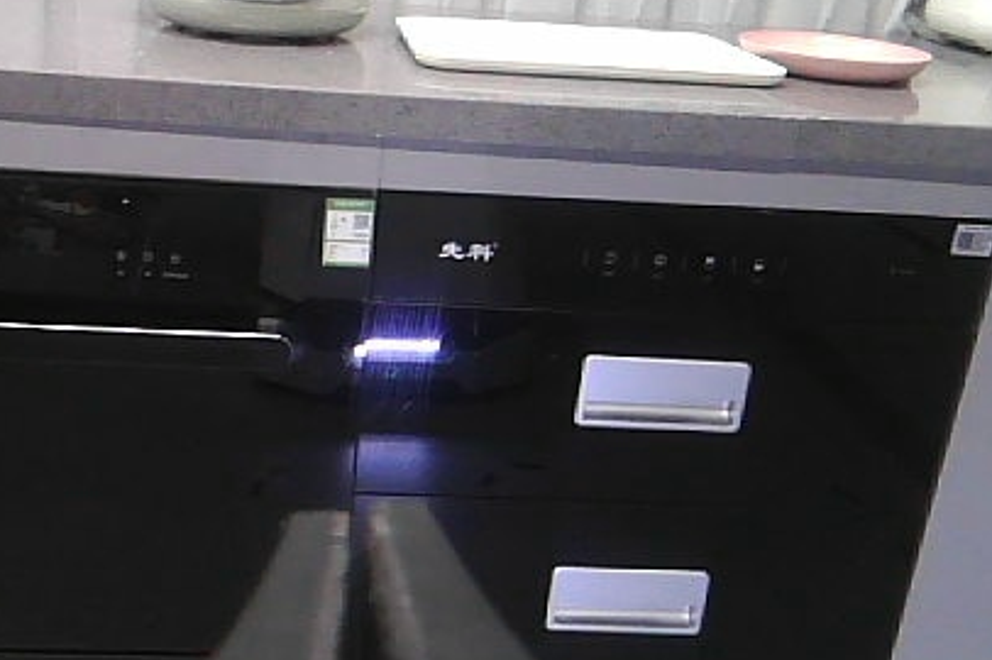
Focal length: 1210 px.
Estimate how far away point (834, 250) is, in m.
1.10
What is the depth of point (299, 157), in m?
1.04
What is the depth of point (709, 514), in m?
1.20
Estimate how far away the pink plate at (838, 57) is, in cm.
127.0
